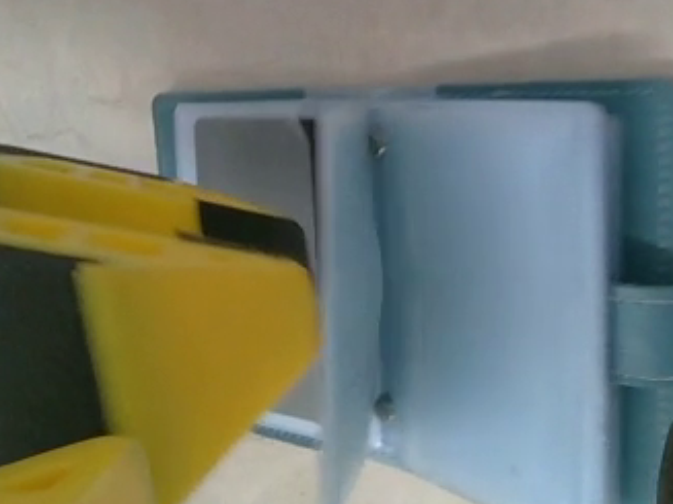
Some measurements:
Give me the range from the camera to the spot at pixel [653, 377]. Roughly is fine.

approx. 17 cm

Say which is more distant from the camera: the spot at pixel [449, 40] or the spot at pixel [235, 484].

the spot at pixel [235, 484]

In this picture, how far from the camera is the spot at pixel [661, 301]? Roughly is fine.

approx. 16 cm

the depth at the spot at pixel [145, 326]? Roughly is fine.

approx. 10 cm

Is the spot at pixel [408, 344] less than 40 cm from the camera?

yes

